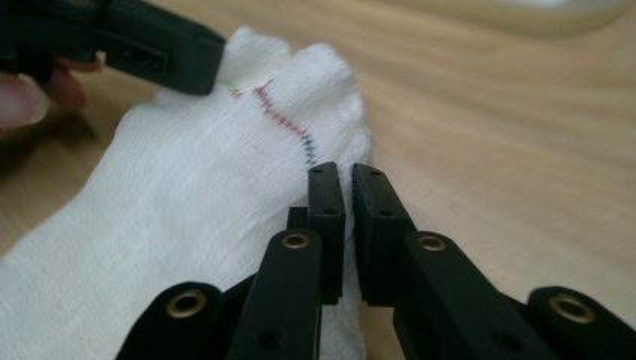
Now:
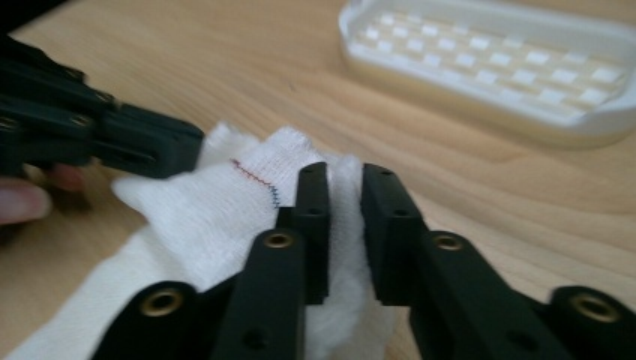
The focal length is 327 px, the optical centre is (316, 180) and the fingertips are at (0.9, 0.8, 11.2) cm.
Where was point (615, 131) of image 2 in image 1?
[607, 7]
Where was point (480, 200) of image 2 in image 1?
[462, 88]
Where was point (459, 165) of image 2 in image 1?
[442, 60]
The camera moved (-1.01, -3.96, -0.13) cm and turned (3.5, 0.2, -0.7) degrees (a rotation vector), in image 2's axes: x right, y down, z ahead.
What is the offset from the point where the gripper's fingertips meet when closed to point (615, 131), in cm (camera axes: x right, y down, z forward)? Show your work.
In image 1: (607, 7)
Lens distortion: small
Without the rotation = (607, 7) rotated by (-3.5, -0.2, 0.7) degrees = (598, 36)
Shift in y = 36 - 131 = -95 px
Pixels from centre = 36 - 180 = -144 px
Depth = (focal length * move down - pixels from centre * move ahead) / shift = (327 * (-3.96) - (-144) * (-0.13)) / (-95) = (-1294.92 - 18.72) / (-95) = -1313.64 / (-95) = 13.8 cm
Right of the camera ~ 12.8 cm
Down from the camera ~ -2.1 cm
From the fingertips = (right, down, depth) - fingertips = (12.8, -2.1, 13.8) - (0.9, 0.8, 11.2) = (11.9, -2.9, 2.6) cm
Is that point where the fingertips would close? no
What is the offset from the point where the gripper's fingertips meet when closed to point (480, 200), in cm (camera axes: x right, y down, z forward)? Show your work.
In image 1: (462, 88)
Lens distortion: small
Without the rotation = (462, 88) rotated by (-3.5, -0.2, 0.7) degrees = (459, 111)
Shift in y = 111 - 200 = -89 px
Pixels from centre = 111 - 180 = -69 px
Depth = (focal length * move down - pixels from centre * move ahead) / shift = (327 * (-3.96) - (-69) * (-0.13)) / (-89) = (-1294.92 - 8.97) / (-89) = -1303.89 / (-89) = 14.7 cm
Right of the camera = (x - centre x) * depth / focal length = (480 - 316) * 14.7 / 327 = 7.4 cm
Down from the camera = (y - centre y) * depth / focal length = (200 - 180) * 14.7 / 327 = 0.9 cm
From the fingertips = (right, down, depth) - fingertips = (7.4, 0.9, 14.7) - (0.9, 0.8, 11.2) = (6.5, 0.1, 3.5) cm
Is that point where the fingertips would close? no
